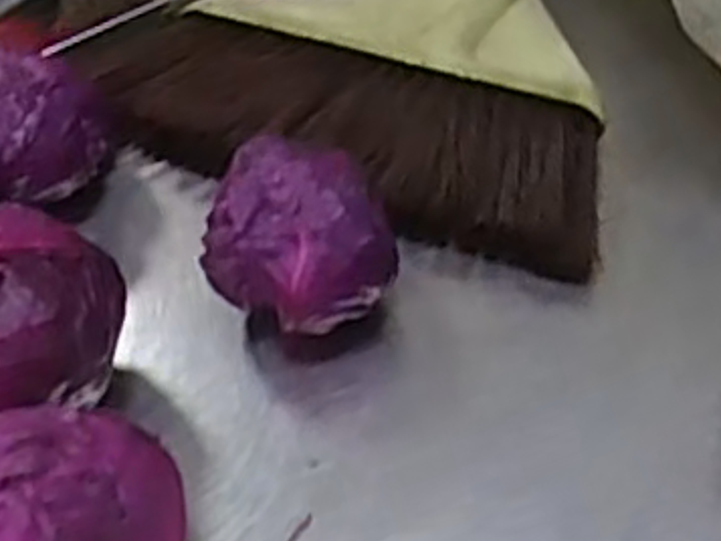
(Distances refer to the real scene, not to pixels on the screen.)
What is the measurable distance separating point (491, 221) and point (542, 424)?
110mm

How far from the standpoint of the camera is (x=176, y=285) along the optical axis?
625 mm

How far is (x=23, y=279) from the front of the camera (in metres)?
0.510

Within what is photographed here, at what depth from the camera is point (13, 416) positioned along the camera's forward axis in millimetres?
447

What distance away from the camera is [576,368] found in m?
0.576

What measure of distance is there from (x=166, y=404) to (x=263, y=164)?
129mm

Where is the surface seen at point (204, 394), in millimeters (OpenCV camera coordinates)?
(-77, 61, 584)

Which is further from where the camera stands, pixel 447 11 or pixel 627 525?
pixel 447 11

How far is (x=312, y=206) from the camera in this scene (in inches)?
21.65

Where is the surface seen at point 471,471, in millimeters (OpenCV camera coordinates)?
(51, 92, 542)

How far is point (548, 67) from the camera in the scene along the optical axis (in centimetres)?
66.5

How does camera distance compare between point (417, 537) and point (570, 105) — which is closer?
point (417, 537)

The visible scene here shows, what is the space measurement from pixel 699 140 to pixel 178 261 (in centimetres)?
31.4

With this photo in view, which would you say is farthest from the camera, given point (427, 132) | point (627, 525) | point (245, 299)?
point (427, 132)

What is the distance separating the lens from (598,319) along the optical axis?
598 millimetres

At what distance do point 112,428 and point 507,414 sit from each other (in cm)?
19.2

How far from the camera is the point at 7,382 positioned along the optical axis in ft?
1.636

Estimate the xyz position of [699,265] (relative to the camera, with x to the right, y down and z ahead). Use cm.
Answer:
(17.8, -0.3, 62.0)

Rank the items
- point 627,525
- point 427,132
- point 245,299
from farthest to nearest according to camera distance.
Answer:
point 427,132
point 245,299
point 627,525

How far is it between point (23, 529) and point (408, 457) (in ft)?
0.638

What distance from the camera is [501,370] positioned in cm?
57.9

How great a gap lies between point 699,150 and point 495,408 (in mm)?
235

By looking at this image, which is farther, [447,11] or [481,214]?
[447,11]
